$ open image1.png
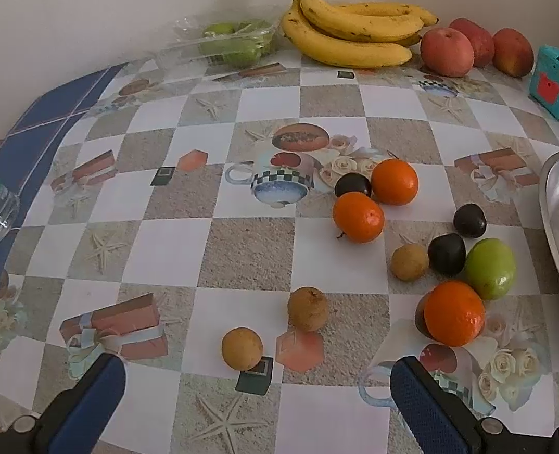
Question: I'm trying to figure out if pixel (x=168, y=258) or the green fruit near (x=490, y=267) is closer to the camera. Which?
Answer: The green fruit near (x=490, y=267) is nearer.

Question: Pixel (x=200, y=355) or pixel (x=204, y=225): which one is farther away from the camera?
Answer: It would be pixel (x=204, y=225).

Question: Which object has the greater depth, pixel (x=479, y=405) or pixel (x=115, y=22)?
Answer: Pixel (x=115, y=22) is more distant.

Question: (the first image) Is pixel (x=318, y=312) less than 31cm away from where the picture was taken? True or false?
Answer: True

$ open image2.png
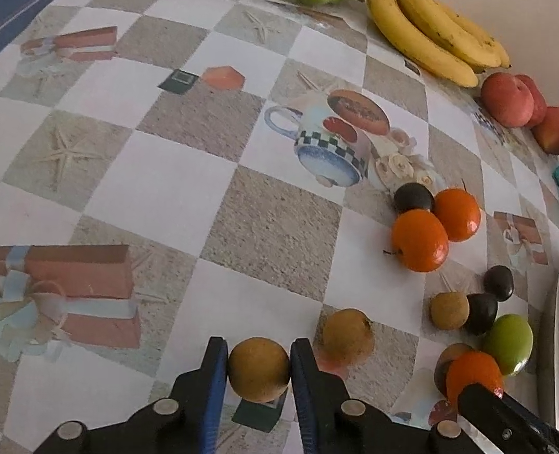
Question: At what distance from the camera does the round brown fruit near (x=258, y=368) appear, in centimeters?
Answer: About 10.4cm from the camera.

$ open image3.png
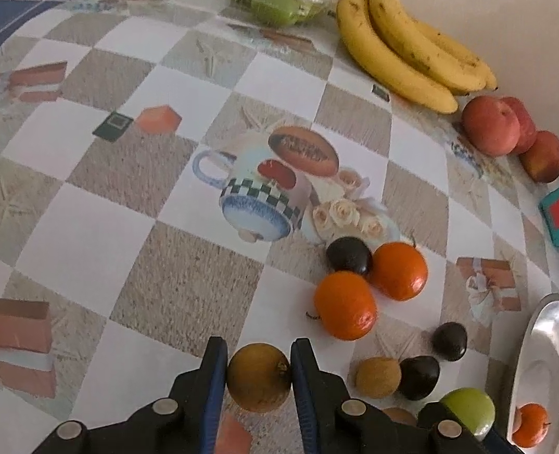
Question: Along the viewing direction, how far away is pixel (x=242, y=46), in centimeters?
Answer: Pixel (x=242, y=46) sits about 25.7cm away.

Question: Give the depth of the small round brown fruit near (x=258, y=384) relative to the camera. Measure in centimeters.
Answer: The small round brown fruit near (x=258, y=384) sits about 10.1cm away.

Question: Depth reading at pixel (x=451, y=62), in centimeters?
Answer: Pixel (x=451, y=62) sits about 26.9cm away.

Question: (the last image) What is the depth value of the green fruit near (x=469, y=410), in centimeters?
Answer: Estimated at 12.5cm.

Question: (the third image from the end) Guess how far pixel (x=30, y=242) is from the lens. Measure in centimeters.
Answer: About 26.7cm.

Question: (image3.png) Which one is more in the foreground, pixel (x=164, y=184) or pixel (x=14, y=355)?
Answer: That would be pixel (x=14, y=355).

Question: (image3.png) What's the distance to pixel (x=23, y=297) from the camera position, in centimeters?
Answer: Close to 12.6cm.

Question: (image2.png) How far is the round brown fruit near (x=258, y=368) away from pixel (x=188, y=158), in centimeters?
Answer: Roughly 12.0cm in a straight line.

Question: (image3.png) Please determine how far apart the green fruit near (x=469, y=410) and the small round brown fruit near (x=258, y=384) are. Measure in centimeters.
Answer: Somewhere around 11.7cm.

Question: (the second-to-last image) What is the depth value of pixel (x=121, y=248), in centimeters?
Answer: 14.0cm or so.

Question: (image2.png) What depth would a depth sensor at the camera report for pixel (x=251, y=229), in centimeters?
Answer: It's about 16.4cm away.

